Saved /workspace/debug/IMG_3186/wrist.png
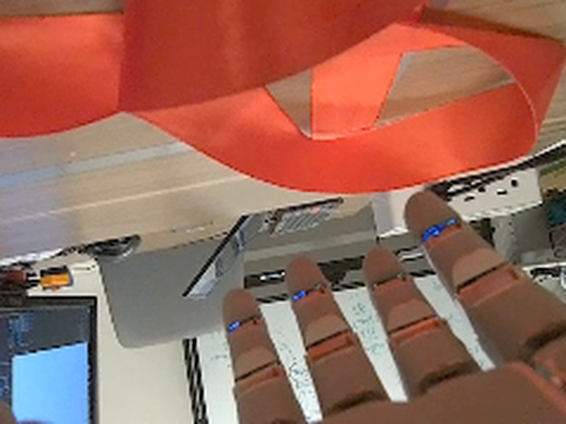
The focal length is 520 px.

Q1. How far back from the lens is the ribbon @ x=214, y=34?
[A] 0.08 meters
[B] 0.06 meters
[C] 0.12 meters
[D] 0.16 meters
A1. [C] 0.12 meters

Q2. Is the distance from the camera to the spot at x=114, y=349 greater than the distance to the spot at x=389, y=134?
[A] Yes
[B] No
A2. [A] Yes

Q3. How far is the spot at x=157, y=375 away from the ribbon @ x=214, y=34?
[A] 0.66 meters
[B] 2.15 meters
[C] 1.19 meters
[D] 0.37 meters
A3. [B] 2.15 meters

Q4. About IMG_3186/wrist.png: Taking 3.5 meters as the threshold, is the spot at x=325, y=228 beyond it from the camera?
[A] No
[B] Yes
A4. [A] No

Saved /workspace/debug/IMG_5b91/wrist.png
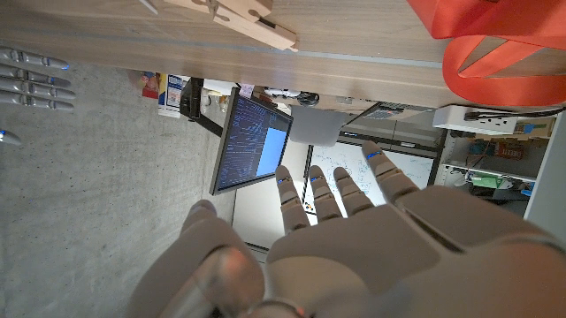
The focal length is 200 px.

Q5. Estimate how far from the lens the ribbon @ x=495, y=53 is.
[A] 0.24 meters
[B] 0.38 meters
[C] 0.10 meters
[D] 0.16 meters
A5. [A] 0.24 meters

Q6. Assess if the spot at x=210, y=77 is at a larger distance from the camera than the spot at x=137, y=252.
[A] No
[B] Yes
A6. [A] No

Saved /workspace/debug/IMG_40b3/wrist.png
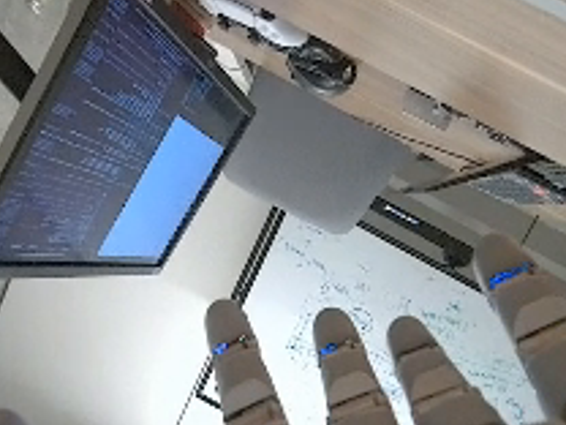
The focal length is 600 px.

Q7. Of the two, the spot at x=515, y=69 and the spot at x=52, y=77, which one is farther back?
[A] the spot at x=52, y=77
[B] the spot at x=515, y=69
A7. [A] the spot at x=52, y=77

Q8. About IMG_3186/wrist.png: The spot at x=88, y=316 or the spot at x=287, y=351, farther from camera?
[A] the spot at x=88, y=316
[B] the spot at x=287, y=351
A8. [B] the spot at x=287, y=351

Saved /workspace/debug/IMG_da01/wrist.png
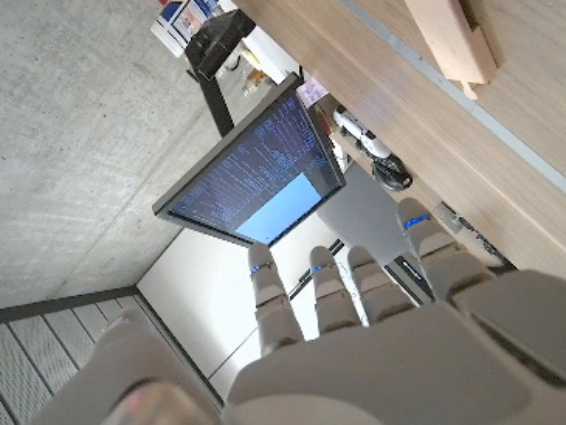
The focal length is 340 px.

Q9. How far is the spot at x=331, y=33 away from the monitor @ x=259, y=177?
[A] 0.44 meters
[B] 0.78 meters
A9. [A] 0.44 meters

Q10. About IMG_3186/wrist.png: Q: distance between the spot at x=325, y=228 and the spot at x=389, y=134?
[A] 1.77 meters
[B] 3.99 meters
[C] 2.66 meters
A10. [A] 1.77 meters

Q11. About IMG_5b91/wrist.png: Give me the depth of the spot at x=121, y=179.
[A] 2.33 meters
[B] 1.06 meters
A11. [B] 1.06 meters

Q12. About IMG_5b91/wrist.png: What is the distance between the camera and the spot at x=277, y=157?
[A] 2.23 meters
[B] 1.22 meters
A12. [B] 1.22 meters

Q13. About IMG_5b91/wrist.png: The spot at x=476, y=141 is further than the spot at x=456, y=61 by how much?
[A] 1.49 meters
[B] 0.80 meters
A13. [A] 1.49 meters

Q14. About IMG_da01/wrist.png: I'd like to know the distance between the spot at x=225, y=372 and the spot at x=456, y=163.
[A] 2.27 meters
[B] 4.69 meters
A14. [A] 2.27 meters

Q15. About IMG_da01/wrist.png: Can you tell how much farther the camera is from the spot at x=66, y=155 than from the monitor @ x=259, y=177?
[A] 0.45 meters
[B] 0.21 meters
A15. [A] 0.45 meters

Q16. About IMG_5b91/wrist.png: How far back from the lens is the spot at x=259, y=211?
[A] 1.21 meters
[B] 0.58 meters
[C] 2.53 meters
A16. [C] 2.53 meters

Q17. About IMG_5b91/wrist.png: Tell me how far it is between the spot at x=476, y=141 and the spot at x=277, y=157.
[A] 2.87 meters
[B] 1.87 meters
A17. [B] 1.87 meters

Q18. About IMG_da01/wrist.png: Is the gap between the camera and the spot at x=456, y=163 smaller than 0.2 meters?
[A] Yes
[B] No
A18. [B] No

